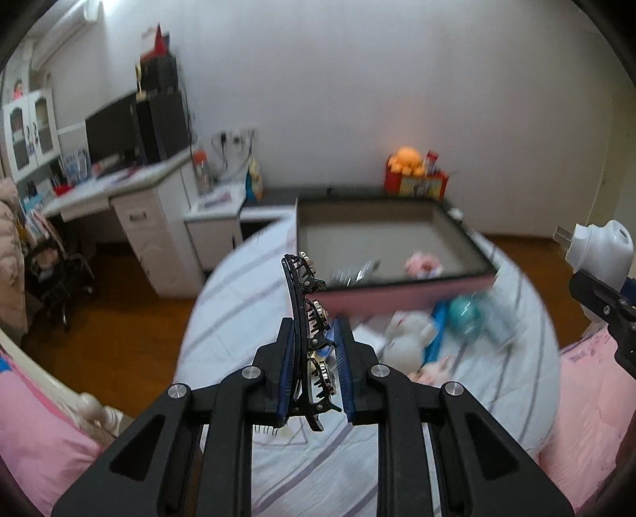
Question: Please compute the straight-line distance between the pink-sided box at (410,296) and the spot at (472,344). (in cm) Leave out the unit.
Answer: 10.7

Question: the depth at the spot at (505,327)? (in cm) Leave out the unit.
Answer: 22.9

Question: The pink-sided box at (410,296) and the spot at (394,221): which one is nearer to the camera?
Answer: pink-sided box at (410,296)

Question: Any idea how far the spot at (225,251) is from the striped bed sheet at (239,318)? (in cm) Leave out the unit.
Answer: 104.0

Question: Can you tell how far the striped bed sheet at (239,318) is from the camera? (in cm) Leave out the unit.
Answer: 29.6

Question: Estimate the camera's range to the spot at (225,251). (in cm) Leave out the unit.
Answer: 125.9

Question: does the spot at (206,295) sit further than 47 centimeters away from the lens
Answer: No

